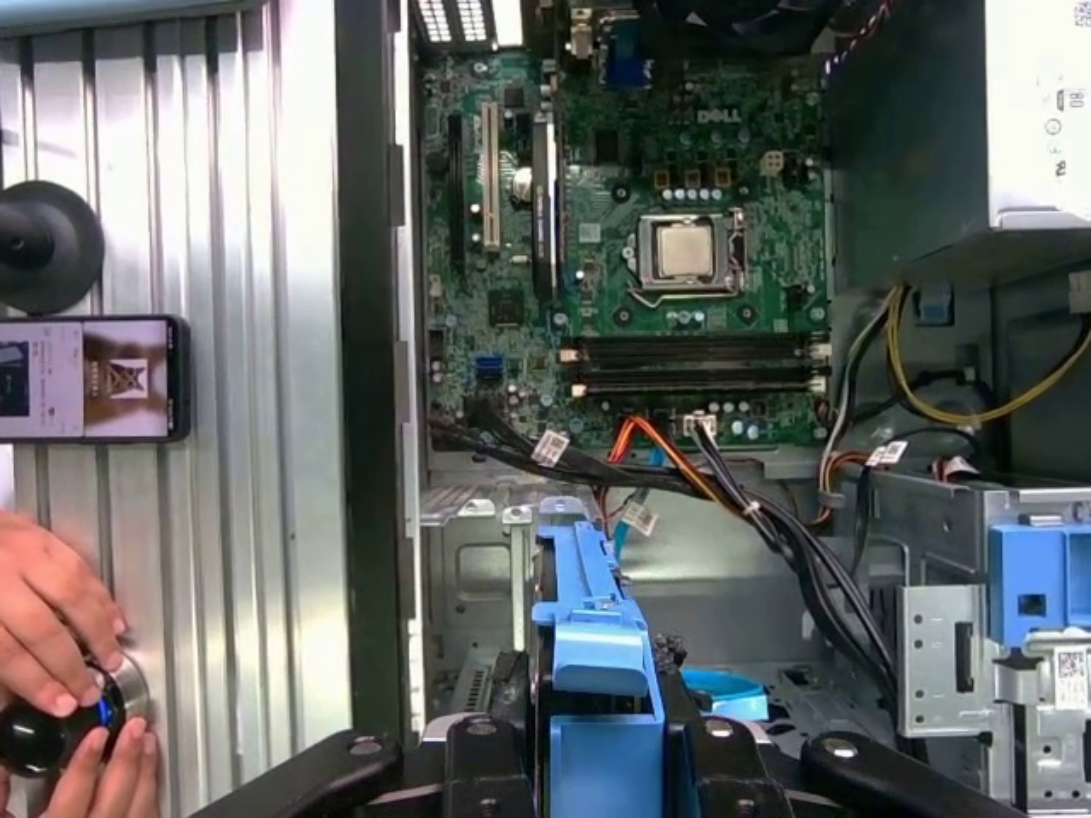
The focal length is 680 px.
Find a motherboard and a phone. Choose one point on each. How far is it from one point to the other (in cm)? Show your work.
Motherboard: pixel (626, 213), depth ≈ 40.9 cm
Phone: pixel (104, 379), depth ≈ 41.7 cm
Offset in the image plane ≈ 33.9 cm
Depth offset = 41.7 − 40.9 = 0.8 cm
Distance = √(offset in the image plane² + depth offset²) = √(33.9² + 0.8²) = 33.9 cm
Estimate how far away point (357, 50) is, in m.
0.253
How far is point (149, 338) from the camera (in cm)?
41.5
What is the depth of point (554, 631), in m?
0.141
